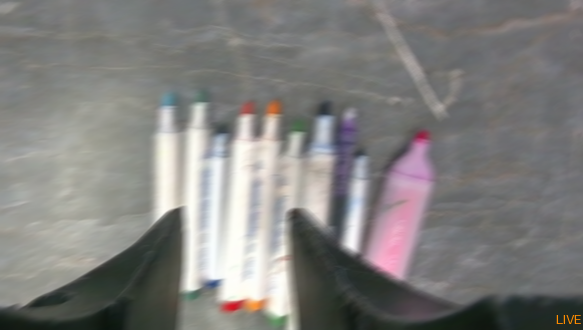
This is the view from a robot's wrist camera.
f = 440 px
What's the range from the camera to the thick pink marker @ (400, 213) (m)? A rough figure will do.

About 0.23 m

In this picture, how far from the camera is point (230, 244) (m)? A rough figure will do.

About 0.23 m

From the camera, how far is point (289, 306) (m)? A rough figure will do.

About 0.24 m

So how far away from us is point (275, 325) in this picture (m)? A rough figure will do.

About 0.25 m

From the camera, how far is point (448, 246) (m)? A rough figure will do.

About 0.25 m

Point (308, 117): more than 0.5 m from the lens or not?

No

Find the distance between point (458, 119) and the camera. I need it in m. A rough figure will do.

About 0.24 m

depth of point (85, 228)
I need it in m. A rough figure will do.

About 0.23 m

